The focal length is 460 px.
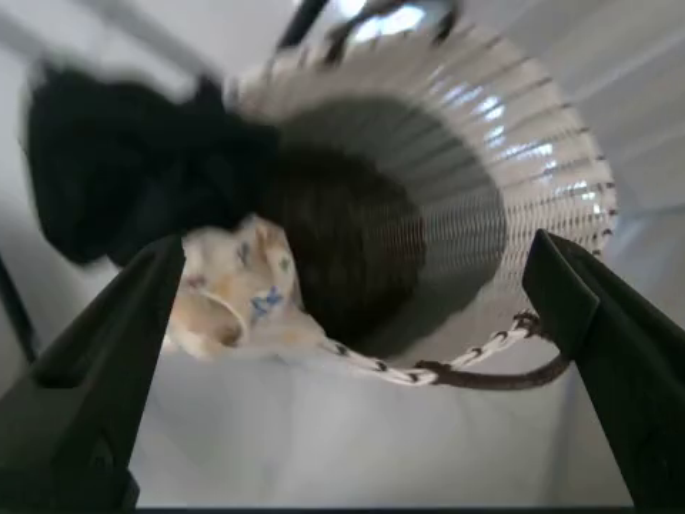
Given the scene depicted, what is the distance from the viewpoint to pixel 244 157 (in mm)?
360

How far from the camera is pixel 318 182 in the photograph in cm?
78.1

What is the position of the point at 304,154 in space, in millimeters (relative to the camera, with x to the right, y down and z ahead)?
(-59, -158, 713)

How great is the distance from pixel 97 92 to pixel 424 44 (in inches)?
12.36

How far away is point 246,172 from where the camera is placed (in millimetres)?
369

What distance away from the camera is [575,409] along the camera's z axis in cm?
106.5

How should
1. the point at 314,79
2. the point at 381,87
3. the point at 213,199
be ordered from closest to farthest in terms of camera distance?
the point at 213,199
the point at 314,79
the point at 381,87

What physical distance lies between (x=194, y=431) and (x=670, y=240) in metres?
1.131

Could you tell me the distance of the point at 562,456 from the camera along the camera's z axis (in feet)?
3.397

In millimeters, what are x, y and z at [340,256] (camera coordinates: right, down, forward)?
(-5, -1, 847)

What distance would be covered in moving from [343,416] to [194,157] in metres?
0.635

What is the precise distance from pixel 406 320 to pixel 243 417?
1.021 feet

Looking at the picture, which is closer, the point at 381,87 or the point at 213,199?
the point at 213,199

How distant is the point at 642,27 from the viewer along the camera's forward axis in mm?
860

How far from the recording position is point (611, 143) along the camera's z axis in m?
1.105

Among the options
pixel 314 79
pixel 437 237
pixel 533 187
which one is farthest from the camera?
pixel 437 237

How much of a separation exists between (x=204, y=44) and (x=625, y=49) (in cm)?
80.4

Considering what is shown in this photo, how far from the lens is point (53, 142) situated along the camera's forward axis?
260mm

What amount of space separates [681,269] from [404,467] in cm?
76.6

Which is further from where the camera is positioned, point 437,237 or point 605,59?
point 605,59

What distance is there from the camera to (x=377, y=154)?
2.351 ft

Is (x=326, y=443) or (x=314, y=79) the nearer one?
(x=314, y=79)

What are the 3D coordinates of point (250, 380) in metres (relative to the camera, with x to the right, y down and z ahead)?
(-0.153, 0.205, 0.762)
